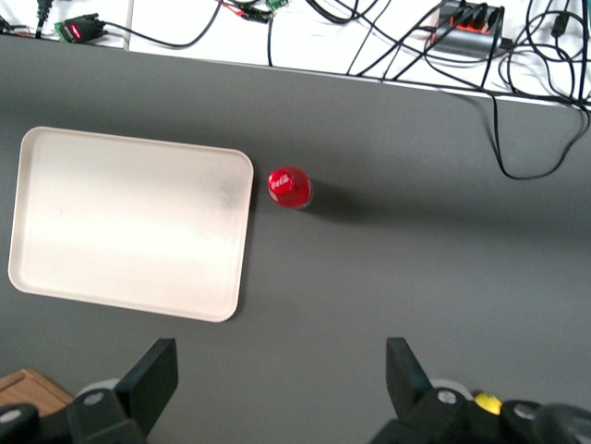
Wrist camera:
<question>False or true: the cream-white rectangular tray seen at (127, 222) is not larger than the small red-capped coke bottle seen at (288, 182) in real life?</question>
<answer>false</answer>
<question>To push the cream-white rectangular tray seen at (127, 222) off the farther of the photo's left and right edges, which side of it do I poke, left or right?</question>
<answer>left</answer>
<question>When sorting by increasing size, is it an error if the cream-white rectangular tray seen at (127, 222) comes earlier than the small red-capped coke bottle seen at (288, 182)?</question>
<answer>yes</answer>
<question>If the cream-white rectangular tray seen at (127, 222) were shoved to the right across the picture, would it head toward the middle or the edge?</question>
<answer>the middle</answer>
